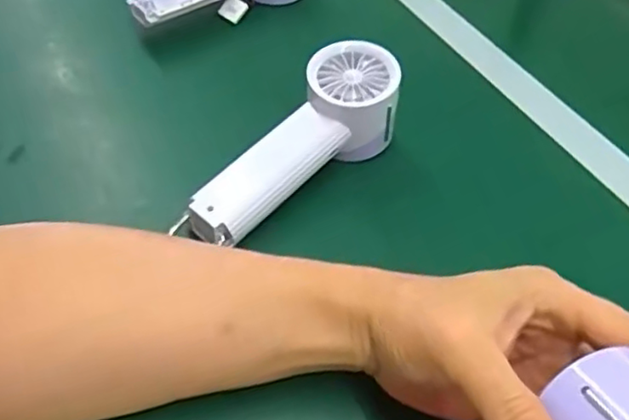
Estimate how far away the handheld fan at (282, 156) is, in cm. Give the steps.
Edge pixels: (391, 52), (223, 245)
True size ≈ 17.3 cm
Size in the image = √((391 - 223)² + (245 - 52)²) = 256 px
Focal length ≈ 640 px
Depth = focal length · true size / size in the image = 640 · 17.3 / 256 = 43.2 cm
